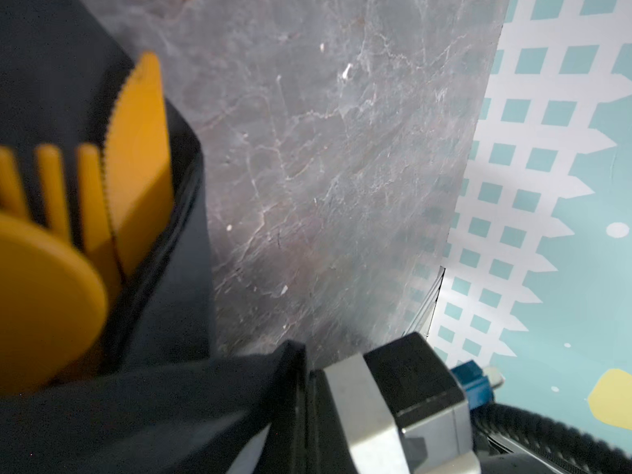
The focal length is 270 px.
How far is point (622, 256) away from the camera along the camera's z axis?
1.319 ft

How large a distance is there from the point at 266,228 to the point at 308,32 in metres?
0.07

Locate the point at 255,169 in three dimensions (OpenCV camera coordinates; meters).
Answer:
(-0.021, -0.022, 0.093)

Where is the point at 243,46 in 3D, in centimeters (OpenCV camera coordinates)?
(-2.1, -5.1, 7.6)

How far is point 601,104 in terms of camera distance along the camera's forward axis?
36.6 centimetres

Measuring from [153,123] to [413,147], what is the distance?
197 millimetres

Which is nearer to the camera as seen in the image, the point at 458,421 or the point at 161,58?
the point at 161,58

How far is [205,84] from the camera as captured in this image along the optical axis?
7.1 cm

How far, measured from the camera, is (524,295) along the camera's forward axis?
1.612ft

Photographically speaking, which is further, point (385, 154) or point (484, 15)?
point (484, 15)

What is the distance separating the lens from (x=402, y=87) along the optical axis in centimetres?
16.9

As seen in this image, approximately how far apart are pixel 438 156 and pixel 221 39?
262 mm

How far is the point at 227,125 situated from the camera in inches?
3.12

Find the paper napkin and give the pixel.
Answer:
(165, 315)

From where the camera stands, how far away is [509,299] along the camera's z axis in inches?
20.04

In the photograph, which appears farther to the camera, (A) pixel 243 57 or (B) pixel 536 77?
(B) pixel 536 77

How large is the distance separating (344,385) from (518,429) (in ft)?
0.19

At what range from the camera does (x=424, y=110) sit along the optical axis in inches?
8.35
